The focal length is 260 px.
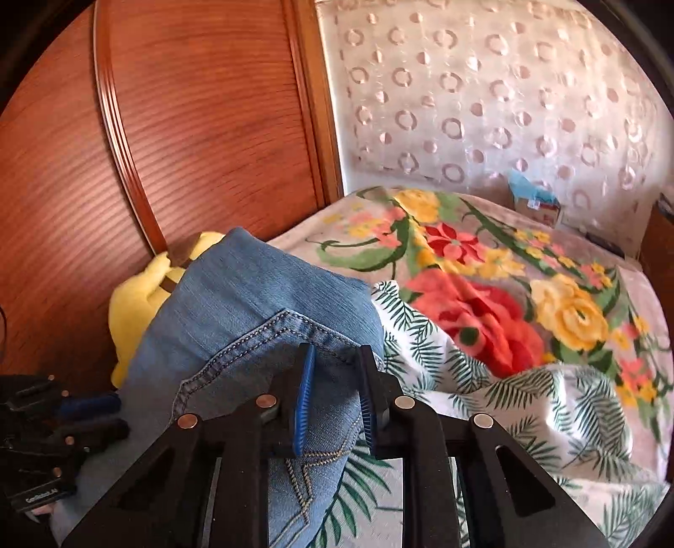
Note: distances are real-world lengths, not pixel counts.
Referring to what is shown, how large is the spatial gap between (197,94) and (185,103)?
0.04 meters

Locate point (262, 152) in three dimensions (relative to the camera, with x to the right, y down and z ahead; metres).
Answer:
(-0.180, -0.385, 0.647)

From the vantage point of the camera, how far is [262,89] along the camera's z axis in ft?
1.85

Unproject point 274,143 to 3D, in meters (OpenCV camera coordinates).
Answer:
(-0.156, -0.432, 0.674)

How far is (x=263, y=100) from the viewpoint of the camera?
58.0cm

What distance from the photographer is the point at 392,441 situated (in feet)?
0.24

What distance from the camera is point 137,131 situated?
340 millimetres

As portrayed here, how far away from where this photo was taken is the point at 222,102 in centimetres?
48.0

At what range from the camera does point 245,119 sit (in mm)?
559

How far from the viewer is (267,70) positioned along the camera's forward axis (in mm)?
547

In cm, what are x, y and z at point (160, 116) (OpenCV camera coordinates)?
(-33.0, -35.0, 36.8)

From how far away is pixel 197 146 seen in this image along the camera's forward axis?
1.549 ft

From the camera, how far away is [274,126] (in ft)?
2.14

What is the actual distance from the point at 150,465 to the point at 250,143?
0.72m
